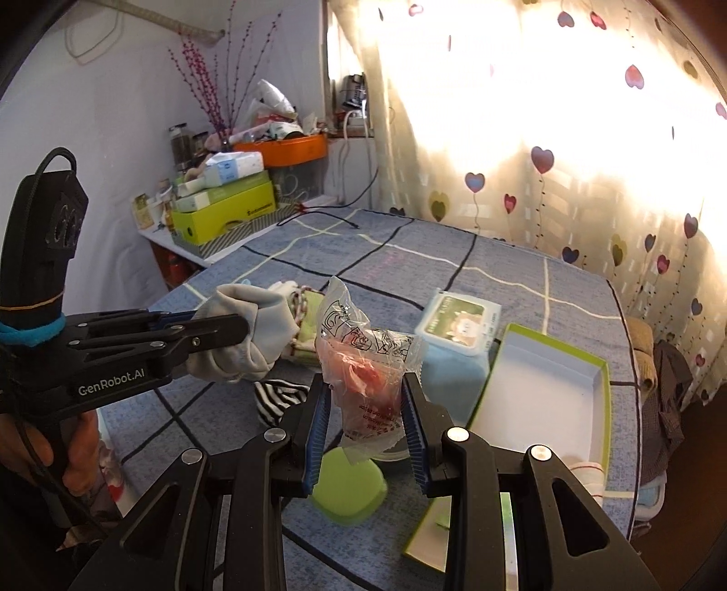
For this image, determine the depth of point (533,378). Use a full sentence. In this image, the depth of point (533,378) is roughly 281mm.
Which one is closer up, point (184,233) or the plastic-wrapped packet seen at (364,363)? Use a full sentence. Between the plastic-wrapped packet seen at (364,363) and point (184,233), the nearer to the camera turns out to be the plastic-wrapped packet seen at (364,363).
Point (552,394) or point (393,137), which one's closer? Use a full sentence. Between point (393,137) and point (552,394), the one that comes first in depth is point (552,394).
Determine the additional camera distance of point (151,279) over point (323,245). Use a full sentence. From the camera, point (151,279) is more distant than point (323,245) by 434mm.
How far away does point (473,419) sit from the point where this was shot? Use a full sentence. By my estimate, point (473,419) is 217mm from the camera.
